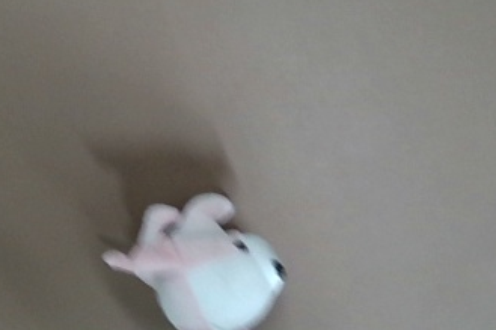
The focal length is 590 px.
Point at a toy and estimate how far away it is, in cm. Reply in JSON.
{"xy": [217, 279], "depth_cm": 49.8}
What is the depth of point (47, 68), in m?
0.531
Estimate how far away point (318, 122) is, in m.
0.579
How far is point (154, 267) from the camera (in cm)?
50.5
